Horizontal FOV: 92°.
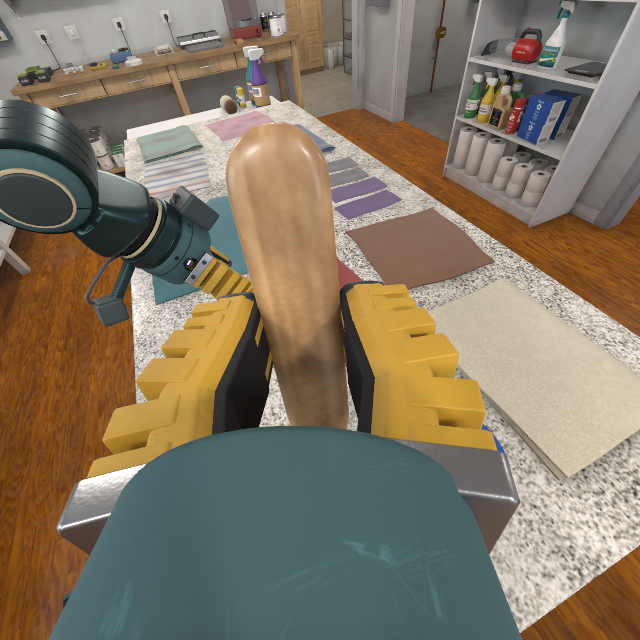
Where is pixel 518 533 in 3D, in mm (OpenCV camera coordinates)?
(231, 248, 356)

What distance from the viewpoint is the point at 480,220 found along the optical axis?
2.206 meters

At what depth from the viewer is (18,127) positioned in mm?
192

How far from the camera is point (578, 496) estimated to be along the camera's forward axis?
37.3cm

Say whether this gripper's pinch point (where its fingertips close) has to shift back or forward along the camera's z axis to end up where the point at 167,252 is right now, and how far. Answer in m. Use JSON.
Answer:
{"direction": "forward", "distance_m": 0.166}

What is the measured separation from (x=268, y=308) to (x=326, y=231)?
0.112ft

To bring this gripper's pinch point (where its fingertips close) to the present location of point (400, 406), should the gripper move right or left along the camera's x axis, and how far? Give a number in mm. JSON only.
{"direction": "right", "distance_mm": 24}

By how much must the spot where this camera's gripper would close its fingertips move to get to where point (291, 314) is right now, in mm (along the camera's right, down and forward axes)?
(-4, -9, -9)

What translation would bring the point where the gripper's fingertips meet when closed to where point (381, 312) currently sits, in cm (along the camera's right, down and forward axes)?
(2.5, -0.9, -2.1)

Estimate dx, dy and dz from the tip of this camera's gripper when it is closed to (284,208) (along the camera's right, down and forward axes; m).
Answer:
(-0.004, -0.039, -0.030)

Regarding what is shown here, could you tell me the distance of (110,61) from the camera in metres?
2.671

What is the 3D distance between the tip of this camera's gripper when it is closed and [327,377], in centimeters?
2.2

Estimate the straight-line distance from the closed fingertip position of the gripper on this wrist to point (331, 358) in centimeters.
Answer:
1.4

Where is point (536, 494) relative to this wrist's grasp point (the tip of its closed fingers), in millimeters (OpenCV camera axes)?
(274, 209, 261)

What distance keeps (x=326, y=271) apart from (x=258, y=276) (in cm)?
2.3

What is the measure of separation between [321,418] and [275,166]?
10.7 cm

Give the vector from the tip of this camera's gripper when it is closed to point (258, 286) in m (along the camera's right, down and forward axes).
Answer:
(-0.015, -0.018, -0.014)

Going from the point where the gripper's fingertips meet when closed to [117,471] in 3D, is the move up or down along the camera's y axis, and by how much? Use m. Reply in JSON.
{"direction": "down", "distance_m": 0.023}

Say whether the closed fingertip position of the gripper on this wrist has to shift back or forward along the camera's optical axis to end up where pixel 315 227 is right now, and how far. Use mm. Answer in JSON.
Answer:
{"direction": "back", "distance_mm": 27}

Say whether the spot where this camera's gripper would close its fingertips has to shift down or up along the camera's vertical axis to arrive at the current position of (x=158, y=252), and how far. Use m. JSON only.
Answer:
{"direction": "up", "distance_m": 0.067}
